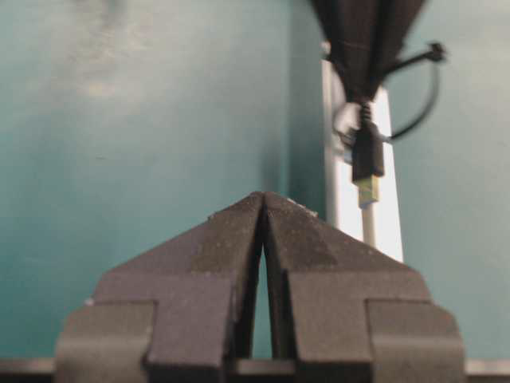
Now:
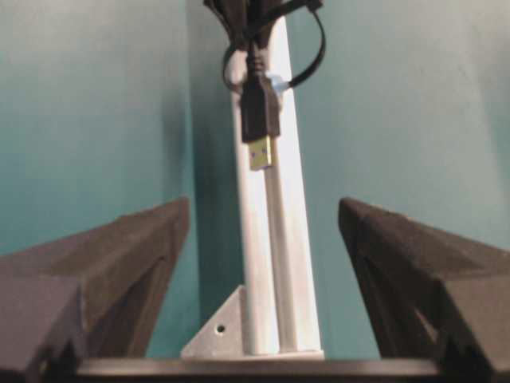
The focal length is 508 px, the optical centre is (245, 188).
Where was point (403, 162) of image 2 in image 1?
[484, 226]
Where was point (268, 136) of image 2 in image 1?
[373, 176]
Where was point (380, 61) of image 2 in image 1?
[461, 136]
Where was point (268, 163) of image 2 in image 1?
[374, 199]
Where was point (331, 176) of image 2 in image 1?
[416, 232]
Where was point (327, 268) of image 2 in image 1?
hidden
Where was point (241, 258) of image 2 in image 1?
hidden
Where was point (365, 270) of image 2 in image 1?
on the gripper
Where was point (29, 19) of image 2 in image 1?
[151, 70]
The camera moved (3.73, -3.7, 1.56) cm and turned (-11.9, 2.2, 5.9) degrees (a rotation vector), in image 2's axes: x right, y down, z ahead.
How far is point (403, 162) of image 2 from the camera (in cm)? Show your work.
Match in image 1: (484, 226)
Lens distortion: small
Corrected for the turn = (484, 226) rotated by (11.9, -2.2, -5.9) degrees = (460, 97)
Disparity in y = 97 - 162 = -65 px
Pixels from centre = 97 - 188 = -91 px
Depth = (focal length * move down - pixels from centre * move ahead) / disparity = (508 * (-3.7) - (-91) * 1.56) / (-65) = (-1879.6 - (-141.96)) / (-65) = -1737.64 / (-65) = 26.7 cm
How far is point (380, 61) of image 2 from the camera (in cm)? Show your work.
Match in image 1: (461, 136)
Lens distortion: small
Corrected for the turn = (461, 136) rotated by (11.9, -2.2, -5.9) degrees = (436, 5)
Disparity in x = 436 - 380 = 56 px
Pixels from centre = 436 - 245 = 191 px
Depth = (focal length * move right - pixels from centre * move ahead) / disparity = (508 * 3.73 - 191 * 1.56) / 56 = (1894.84 - 297.96) / 56 = 1596.88 / 56 = 28.5 cm
